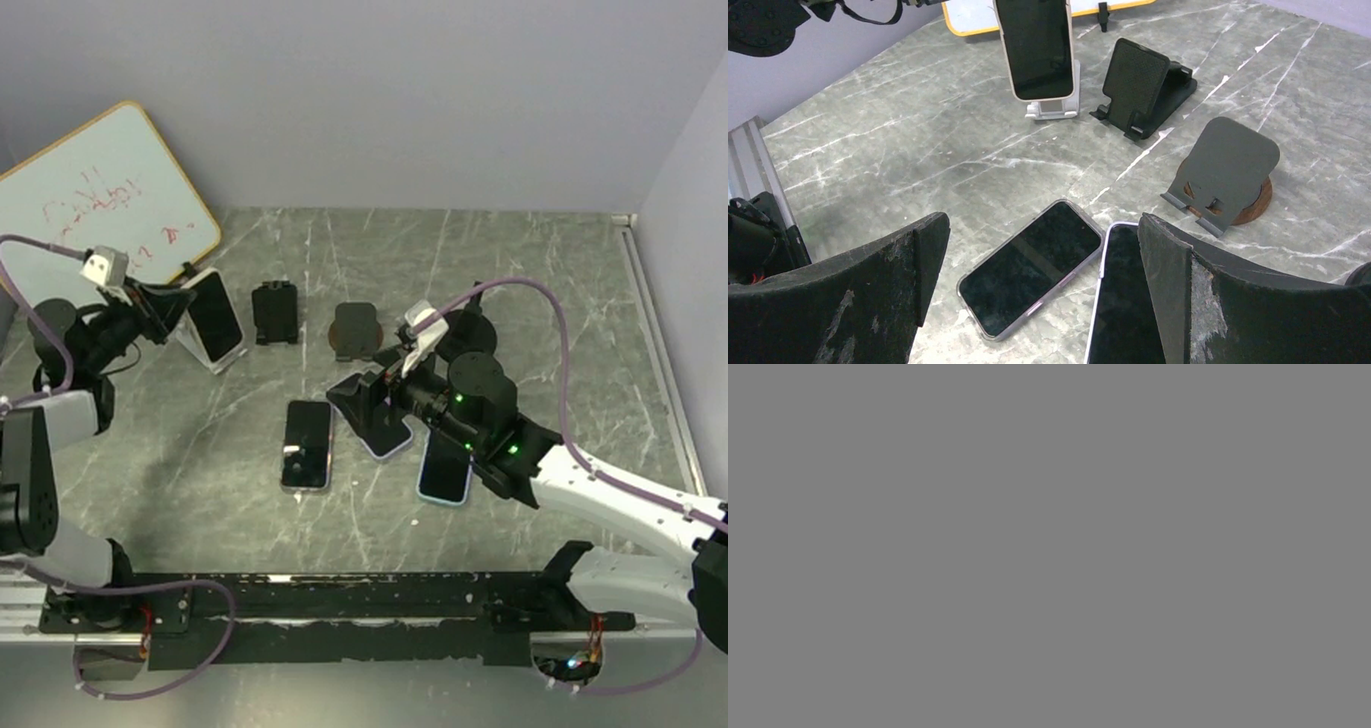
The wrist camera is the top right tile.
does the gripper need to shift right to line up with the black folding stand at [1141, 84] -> Yes.
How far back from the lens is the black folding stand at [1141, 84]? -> Approximately 14.1 inches.
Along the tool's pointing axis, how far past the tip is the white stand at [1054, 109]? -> Approximately 10.4 inches.
